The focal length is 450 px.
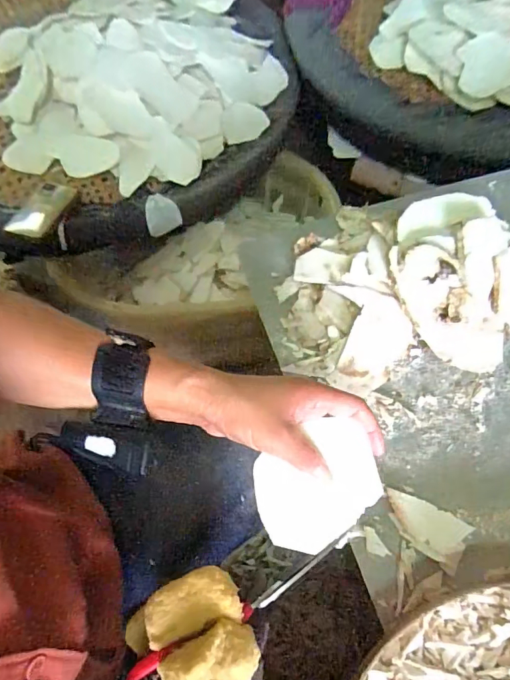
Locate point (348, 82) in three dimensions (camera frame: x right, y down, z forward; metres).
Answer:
(0.194, -0.479, 1.085)

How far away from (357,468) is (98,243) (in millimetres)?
758

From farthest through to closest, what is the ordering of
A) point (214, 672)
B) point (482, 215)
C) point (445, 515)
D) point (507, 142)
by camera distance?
point (507, 142) > point (482, 215) > point (445, 515) > point (214, 672)

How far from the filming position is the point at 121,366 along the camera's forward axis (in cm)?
31.5

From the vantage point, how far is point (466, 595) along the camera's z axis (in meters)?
0.30

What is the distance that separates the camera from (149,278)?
0.97 meters

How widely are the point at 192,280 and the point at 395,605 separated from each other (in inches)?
29.02

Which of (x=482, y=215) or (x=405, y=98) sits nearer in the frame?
(x=482, y=215)

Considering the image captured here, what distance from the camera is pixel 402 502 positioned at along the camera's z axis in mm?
354

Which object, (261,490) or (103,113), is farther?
(103,113)

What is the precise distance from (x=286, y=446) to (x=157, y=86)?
2.862 ft

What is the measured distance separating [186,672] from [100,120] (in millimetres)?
990

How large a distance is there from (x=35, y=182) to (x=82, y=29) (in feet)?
1.00

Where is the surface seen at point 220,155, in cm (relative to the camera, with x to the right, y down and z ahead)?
(-6.4, -32.8, 103.4)

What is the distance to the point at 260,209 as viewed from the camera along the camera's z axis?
1093 millimetres

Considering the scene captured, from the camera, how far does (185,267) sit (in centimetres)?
95.4

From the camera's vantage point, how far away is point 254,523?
16.76 inches

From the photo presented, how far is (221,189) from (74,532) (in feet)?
2.78

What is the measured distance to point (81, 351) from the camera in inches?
12.50

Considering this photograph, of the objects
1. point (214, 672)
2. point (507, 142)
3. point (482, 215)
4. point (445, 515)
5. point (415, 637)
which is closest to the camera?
point (214, 672)

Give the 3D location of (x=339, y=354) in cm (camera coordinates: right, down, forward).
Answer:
(8.1, 2.4, 43.8)

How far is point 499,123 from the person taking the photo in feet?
3.09
